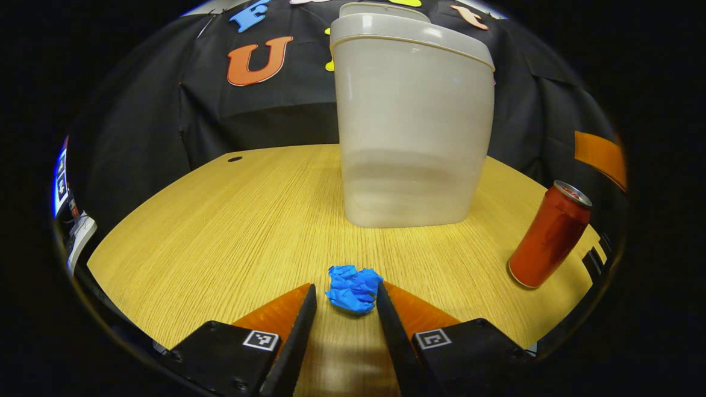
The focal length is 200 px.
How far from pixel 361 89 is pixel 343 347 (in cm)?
23.6

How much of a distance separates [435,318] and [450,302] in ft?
0.213

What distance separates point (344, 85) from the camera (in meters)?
0.152

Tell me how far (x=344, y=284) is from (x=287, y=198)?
205mm

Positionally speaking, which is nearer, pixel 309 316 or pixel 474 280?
pixel 309 316

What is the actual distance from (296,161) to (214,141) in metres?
0.501

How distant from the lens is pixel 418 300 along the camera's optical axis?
0.102m

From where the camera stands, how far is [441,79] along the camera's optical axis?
0.134 m

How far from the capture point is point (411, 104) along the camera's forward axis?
5.93 inches

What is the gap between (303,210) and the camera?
10.43 inches

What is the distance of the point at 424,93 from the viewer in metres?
0.143

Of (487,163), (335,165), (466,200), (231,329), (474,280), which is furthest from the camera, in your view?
(487,163)

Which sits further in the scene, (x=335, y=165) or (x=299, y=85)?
(x=299, y=85)

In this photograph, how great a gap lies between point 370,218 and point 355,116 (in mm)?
127

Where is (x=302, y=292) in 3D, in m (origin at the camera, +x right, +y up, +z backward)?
(-0.036, -0.075, -0.119)

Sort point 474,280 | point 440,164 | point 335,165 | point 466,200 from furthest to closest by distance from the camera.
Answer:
point 335,165
point 466,200
point 440,164
point 474,280

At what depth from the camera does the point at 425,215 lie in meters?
0.220

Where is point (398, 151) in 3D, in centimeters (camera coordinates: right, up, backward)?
(4.4, 5.1, -17.7)

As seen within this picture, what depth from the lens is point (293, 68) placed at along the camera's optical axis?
0.530m

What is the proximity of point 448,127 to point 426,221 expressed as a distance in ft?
0.418

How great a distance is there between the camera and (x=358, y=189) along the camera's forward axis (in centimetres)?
20.3

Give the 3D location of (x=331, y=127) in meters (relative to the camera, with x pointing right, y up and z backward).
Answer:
(-0.076, 0.286, -0.638)

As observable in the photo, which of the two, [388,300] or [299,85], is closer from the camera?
[388,300]
